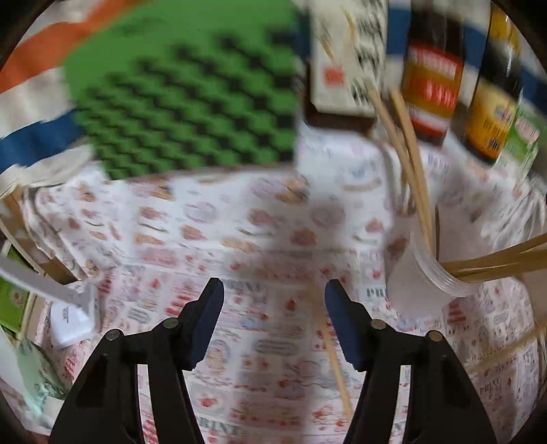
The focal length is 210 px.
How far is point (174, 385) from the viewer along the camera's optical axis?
0.044 metres

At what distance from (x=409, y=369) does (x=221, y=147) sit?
0.277 meters

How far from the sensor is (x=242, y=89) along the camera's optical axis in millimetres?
105

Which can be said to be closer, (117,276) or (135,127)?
(135,127)

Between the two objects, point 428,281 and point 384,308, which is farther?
point 384,308

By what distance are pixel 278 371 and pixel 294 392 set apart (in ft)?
0.090

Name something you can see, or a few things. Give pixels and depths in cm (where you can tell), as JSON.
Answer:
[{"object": "clear plastic cup", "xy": [427, 270]}, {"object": "tablecloth", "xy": [239, 239], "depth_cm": 25.9}]

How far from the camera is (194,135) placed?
0.131m

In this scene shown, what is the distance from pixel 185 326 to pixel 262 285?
16.7cm

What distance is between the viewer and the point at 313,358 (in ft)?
0.577

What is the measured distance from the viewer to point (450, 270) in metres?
0.139

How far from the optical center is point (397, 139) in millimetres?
125

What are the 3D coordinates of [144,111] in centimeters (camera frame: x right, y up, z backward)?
(-9.1, 8.3, -11.1)

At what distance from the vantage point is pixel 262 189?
0.197 m

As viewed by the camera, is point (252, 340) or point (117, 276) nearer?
point (252, 340)

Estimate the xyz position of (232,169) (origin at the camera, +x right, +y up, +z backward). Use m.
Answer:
(-0.035, 0.052, -0.178)

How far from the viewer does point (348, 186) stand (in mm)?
188

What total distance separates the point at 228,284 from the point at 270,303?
55 mm
